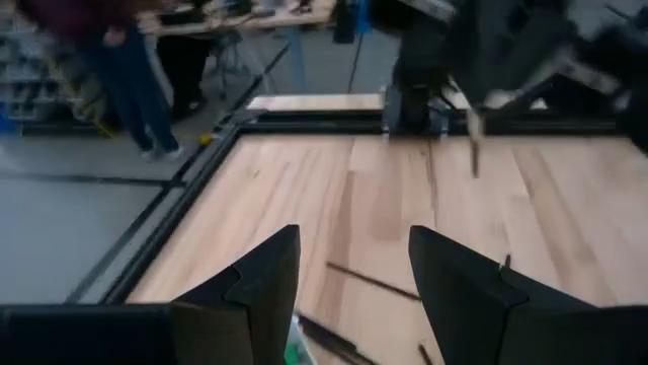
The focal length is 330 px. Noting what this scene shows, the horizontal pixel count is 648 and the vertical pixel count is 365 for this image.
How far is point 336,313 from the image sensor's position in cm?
37.1

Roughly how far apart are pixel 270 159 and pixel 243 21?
150.5 cm

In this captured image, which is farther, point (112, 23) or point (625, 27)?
point (112, 23)

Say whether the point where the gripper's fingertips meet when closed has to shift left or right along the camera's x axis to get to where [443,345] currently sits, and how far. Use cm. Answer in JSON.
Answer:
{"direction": "right", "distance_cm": 2.0}

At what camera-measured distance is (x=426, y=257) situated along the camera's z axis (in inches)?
3.54

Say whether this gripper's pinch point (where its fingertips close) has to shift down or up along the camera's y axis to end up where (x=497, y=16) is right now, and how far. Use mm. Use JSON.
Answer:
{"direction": "up", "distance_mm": 122}

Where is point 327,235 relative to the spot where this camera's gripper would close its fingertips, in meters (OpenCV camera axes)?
(-0.009, 0.052, 0.354)

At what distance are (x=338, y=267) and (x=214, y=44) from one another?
265.0 cm

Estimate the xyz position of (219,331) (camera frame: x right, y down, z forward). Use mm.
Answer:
(-16, 21, 48)

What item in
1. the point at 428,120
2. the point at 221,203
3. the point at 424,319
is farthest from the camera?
the point at 428,120

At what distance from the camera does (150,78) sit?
2.002 m

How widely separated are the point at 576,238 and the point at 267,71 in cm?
317.7

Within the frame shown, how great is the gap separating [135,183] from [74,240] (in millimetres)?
496

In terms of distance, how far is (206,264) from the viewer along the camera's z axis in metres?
0.448

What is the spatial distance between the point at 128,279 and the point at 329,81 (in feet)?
8.956

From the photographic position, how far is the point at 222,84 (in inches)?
119.58

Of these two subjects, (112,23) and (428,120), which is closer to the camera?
(428,120)

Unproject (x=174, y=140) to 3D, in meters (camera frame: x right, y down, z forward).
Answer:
(-1.062, -0.314, 2.281)

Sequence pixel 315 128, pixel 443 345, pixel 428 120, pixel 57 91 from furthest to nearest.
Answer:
pixel 57 91, pixel 315 128, pixel 428 120, pixel 443 345

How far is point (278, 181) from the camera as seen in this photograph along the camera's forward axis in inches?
22.38

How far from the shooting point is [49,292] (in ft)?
4.958

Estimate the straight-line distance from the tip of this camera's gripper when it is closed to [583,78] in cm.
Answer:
22.0

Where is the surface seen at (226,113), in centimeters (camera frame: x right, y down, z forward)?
(-84.2, -60.6, 274.4)

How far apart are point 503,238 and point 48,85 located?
316.2 centimetres

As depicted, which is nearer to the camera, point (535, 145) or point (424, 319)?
point (424, 319)

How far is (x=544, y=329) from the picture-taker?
0.049 m

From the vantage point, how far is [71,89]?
2.345m
